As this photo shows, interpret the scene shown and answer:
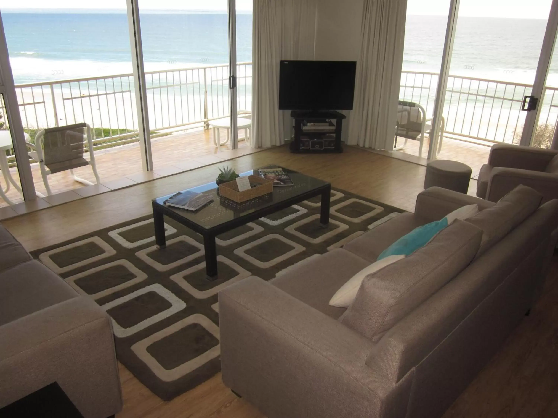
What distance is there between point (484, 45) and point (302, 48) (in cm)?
237

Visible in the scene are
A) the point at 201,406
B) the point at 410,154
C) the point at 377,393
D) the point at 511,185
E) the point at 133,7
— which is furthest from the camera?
the point at 410,154

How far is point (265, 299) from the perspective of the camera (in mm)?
1859

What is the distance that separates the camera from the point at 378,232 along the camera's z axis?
2.91 metres

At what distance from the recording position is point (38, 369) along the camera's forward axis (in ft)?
5.33

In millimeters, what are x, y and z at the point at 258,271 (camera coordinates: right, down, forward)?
(-153, 461, 3227)

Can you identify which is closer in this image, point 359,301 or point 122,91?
point 359,301

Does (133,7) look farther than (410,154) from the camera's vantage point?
No

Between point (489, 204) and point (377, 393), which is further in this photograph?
point (489, 204)

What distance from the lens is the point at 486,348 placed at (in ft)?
7.14

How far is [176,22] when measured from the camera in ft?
23.8

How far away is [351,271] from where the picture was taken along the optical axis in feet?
8.17

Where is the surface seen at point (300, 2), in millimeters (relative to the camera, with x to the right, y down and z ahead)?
(298, -2809, 5961)

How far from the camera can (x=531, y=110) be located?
470cm

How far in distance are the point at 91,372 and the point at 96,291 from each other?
127cm

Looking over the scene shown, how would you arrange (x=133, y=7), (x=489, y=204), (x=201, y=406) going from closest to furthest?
(x=201, y=406), (x=489, y=204), (x=133, y=7)

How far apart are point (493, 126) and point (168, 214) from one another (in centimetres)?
477

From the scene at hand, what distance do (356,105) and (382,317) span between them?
500 centimetres

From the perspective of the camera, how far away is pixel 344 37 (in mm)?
6047

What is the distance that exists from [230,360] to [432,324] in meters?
0.95

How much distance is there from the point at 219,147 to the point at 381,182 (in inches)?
101

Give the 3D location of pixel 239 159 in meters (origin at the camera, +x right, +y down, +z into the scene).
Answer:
(-0.52, -0.65, 5.73)

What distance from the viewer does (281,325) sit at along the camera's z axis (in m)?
1.72
